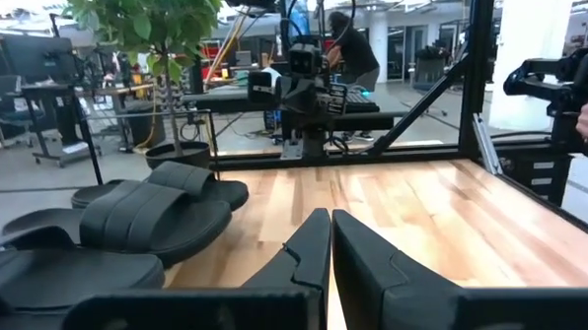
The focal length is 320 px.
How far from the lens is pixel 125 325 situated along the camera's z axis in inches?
1.43

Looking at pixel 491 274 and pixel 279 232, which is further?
pixel 279 232

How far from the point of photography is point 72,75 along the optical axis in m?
4.26

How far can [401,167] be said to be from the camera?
0.73m

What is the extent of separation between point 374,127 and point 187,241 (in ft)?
2.76

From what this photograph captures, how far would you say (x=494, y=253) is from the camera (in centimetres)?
40.7

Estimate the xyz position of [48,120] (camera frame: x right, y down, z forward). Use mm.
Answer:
(-3286, -594, 4313)

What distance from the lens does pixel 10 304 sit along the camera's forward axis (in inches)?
10.23

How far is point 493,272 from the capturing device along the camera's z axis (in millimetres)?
374

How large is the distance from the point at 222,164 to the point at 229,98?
0.39 meters

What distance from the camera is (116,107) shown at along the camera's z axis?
4.52 meters

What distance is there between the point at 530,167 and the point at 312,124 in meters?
0.52

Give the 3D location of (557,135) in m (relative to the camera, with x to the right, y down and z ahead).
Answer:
(0.611, -0.068, 0.718)

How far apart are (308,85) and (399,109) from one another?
62.3 cm

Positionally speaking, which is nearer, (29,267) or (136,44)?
(29,267)

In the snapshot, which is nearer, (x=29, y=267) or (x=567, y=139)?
(x=29, y=267)

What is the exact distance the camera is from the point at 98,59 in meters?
4.48
